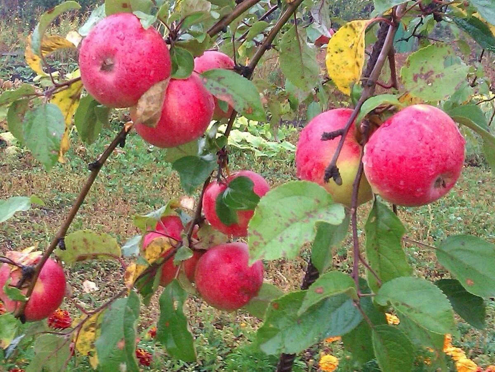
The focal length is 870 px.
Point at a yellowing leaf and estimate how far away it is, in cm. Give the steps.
Location: (67, 111)
Edge pixels: (61, 161), (71, 83)
Apparent span = sqrt((71 - 61)^2 + (161 - 83)^2) = 79 px
Actual span: about 7.1 cm
Depth = focal length * actual span / apparent span = 870 * 7.1 / 79 = 78.2 cm
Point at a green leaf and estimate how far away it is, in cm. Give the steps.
Location: (305, 324)
Edge pixels: (256, 335), (357, 309)
Apparent span = sqrt((357 - 256)^2 + (335 - 309)^2) = 104 px
Actual span: about 7.0 cm
Depth = focal length * actual span / apparent span = 870 * 7.0 / 104 = 58.6 cm
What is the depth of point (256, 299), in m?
0.89
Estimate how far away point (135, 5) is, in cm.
67.9
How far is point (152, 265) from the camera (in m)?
0.81
